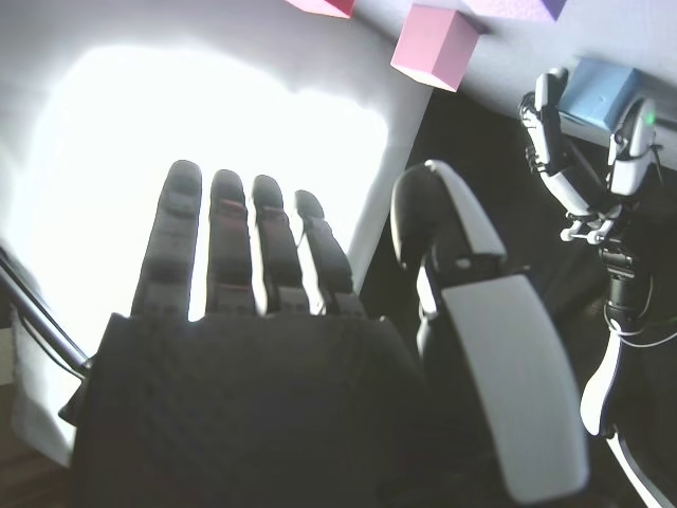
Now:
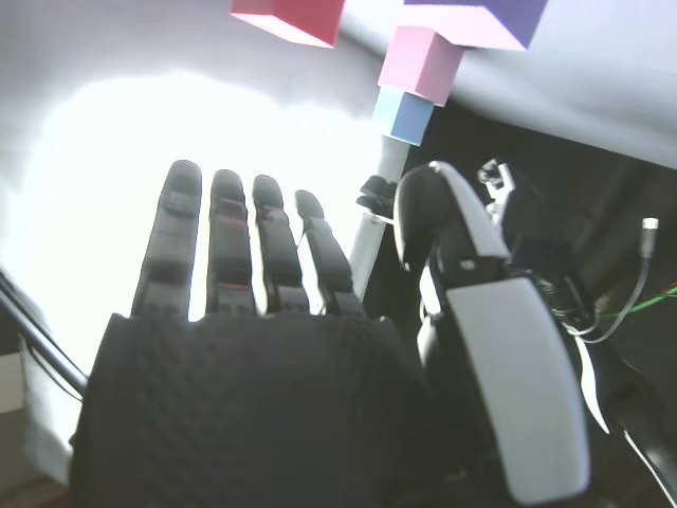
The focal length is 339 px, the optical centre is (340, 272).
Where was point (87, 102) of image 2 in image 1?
[91, 66]
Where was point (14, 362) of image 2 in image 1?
[5, 334]
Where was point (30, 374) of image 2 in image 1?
[20, 344]
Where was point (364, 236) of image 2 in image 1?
[364, 227]
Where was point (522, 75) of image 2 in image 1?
[536, 64]
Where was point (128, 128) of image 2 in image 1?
[133, 96]
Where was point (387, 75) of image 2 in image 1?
[400, 56]
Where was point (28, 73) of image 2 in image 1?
[31, 31]
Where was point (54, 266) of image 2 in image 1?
[51, 235]
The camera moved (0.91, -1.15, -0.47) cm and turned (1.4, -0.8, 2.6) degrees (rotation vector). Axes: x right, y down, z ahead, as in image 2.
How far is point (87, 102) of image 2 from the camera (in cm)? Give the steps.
Same point in image 1: (91, 66)
Lens distortion: too large to triangulate
Depth ~ 34.7 cm
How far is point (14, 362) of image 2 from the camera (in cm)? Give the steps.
Same point in image 1: (5, 334)
Lens distortion: too large to triangulate
Depth ~ 125.3 cm
